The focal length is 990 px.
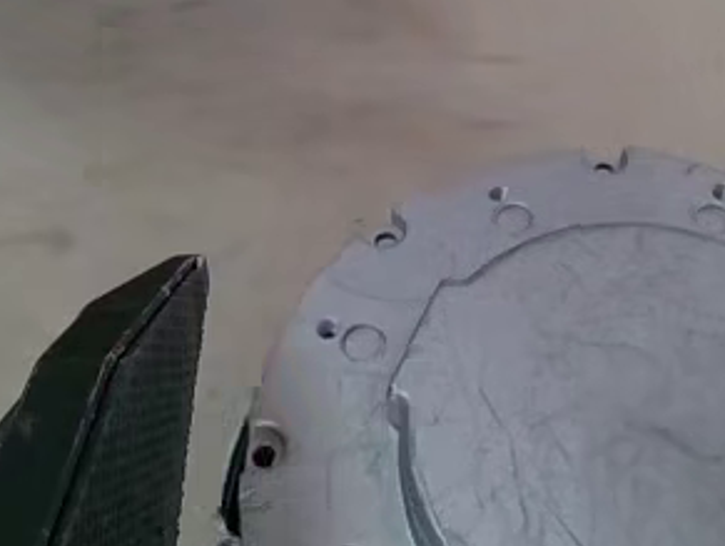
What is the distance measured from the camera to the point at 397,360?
4.07 inches

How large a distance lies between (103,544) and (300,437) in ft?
0.093

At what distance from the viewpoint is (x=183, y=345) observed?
4.08 inches

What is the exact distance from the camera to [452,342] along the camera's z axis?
0.333 ft

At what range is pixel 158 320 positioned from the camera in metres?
0.097

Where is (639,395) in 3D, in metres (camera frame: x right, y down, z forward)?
(0.027, 0.012, 0.097)

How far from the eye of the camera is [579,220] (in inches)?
4.37

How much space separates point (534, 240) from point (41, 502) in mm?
60

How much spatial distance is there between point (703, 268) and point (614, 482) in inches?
1.10

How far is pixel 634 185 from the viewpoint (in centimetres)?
11.4

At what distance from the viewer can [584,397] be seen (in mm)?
97

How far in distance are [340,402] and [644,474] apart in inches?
1.19

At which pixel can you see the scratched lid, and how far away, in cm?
[621,450], 9.3 cm

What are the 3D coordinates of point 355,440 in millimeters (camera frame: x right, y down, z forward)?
(-1, 16, 99)

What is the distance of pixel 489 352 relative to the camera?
101mm
